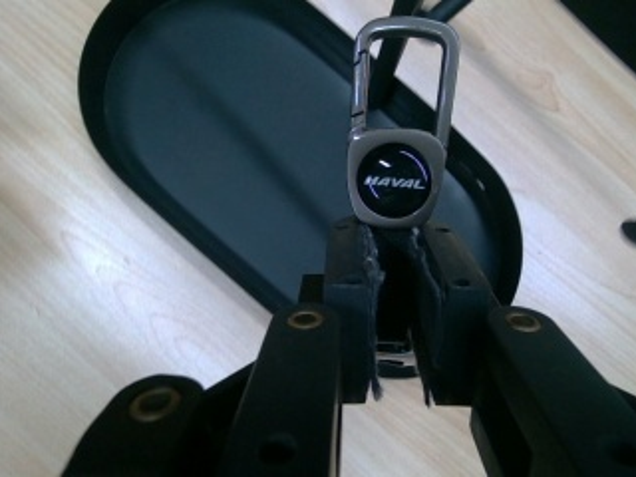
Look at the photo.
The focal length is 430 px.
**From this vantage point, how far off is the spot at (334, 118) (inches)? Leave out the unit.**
11.2

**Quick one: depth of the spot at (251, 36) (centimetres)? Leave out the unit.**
28.6

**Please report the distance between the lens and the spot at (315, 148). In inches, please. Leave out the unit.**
11.2

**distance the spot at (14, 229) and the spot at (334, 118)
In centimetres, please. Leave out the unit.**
21.2

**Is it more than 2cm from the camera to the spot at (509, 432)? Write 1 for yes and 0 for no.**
1

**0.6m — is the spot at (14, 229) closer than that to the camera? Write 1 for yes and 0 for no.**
1

